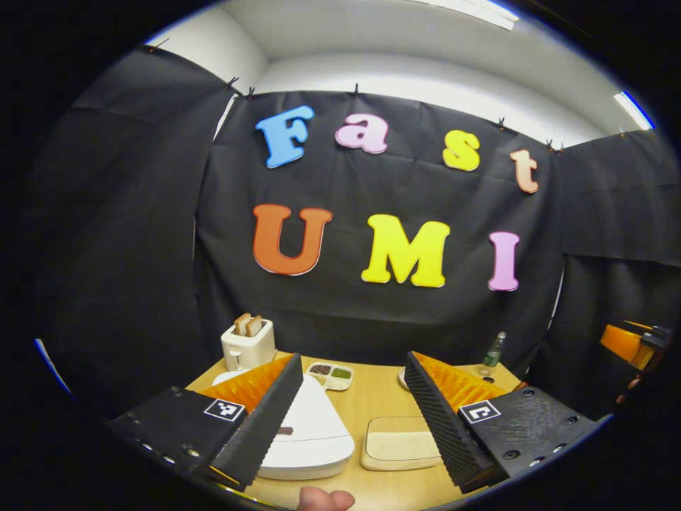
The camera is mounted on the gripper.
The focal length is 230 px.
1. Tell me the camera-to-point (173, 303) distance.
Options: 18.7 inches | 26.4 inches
26.4 inches
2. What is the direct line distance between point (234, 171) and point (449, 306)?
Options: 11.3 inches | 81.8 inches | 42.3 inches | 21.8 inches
42.3 inches
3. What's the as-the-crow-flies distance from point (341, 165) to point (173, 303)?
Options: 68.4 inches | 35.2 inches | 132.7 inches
35.2 inches
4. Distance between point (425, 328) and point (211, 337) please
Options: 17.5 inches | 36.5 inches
36.5 inches
